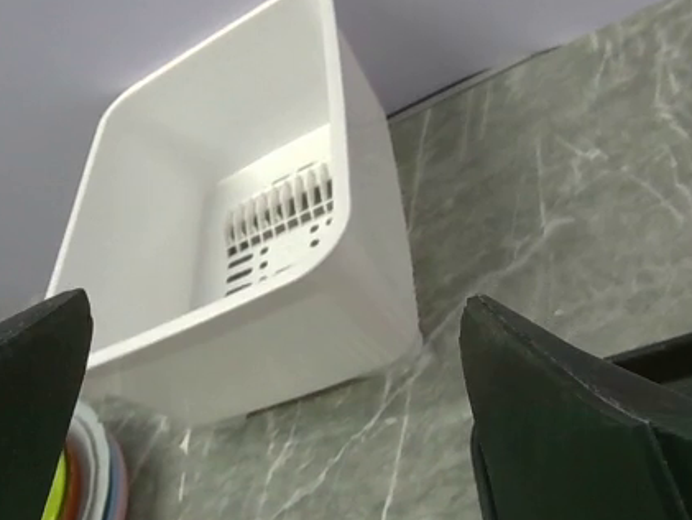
In this image, which is closer: the spot at pixel (656,293) or the spot at pixel (296,438)? Answer: the spot at pixel (656,293)
In this image, which is closer: the spot at pixel (444,2) or the spot at pixel (646,226)? Answer: the spot at pixel (646,226)
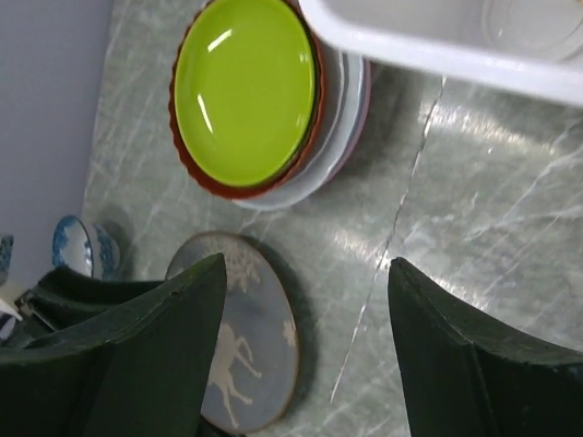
In this image, which is closer: the spot at pixel (313,148) or the spot at pixel (200,264)? Answer: the spot at pixel (200,264)
In this image, which is closer: the spot at pixel (180,52) or the spot at pixel (471,98)? Answer: the spot at pixel (471,98)
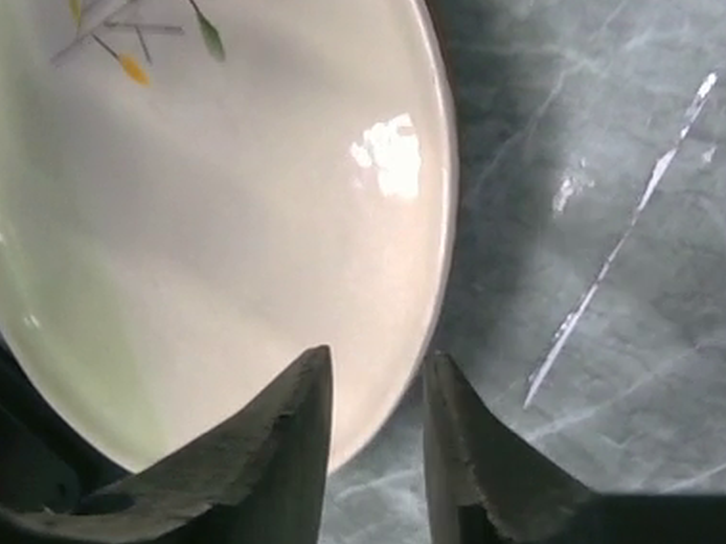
In this image, which is closer: the spot at pixel (165,420) or the spot at pixel (479,52)? Answer: the spot at pixel (479,52)
